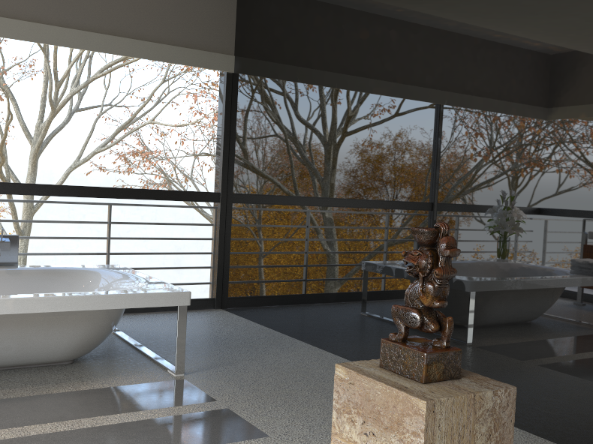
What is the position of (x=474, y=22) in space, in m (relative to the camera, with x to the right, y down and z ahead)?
(0.97, -1.09, 3.67)

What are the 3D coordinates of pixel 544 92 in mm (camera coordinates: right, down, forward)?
(1207, -631, 3290)

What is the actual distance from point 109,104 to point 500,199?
1787 centimetres

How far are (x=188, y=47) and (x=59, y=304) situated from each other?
3.05m

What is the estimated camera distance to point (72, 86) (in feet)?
57.0

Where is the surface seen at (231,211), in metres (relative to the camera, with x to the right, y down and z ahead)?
(-0.59, -0.10, 6.04)

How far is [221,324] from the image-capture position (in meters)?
5.48

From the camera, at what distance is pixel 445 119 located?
384 cm

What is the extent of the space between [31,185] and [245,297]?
199cm

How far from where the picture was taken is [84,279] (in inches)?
182

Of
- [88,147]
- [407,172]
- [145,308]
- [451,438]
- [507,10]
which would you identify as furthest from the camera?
[88,147]

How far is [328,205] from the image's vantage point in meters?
4.78

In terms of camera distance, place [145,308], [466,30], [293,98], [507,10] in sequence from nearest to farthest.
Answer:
[507,10] → [466,30] → [293,98] → [145,308]

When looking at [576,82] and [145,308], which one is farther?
[145,308]

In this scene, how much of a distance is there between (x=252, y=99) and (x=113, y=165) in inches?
91.2

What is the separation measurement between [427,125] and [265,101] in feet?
6.42

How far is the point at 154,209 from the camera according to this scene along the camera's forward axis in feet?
25.0

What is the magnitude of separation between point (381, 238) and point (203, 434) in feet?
5.94

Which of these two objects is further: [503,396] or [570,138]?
[570,138]

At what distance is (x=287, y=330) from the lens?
5208 mm

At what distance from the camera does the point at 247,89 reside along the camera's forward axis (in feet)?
19.1

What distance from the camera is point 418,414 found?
4.73 feet

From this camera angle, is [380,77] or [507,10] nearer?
[507,10]
